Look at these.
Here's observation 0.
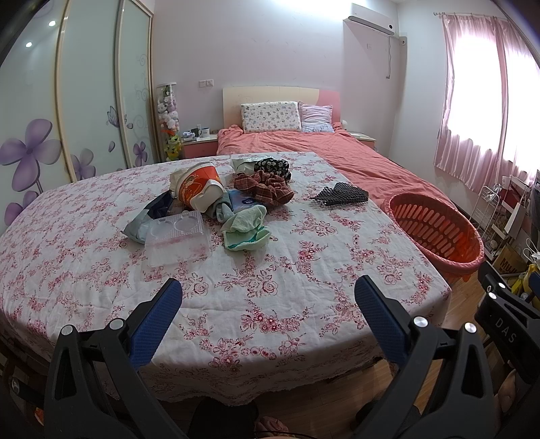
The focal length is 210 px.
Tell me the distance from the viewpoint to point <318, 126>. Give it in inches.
88.7
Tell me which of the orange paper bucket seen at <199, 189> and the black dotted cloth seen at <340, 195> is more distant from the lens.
black dotted cloth
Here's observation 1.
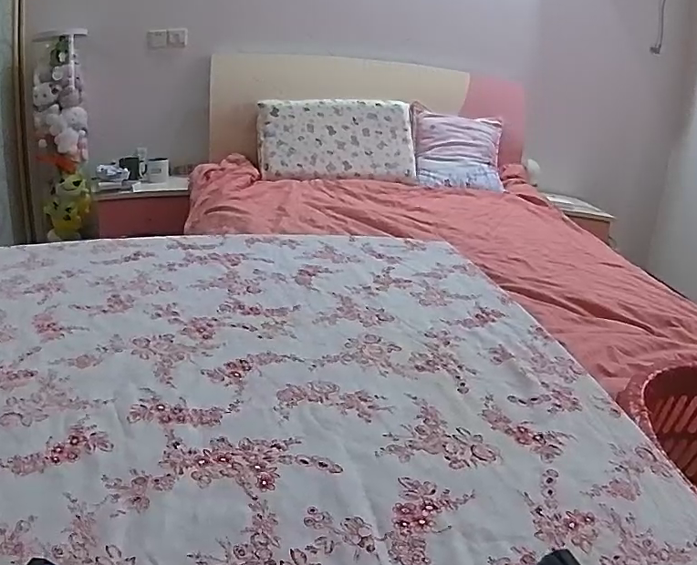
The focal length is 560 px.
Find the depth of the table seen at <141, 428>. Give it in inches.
11.5
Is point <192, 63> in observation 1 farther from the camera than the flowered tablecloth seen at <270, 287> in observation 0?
yes
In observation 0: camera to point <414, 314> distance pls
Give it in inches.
7.0
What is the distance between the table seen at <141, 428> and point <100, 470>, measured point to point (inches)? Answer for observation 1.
1.6
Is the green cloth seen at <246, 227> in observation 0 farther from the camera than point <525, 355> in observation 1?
no
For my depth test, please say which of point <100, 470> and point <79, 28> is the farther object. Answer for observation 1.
point <79, 28>
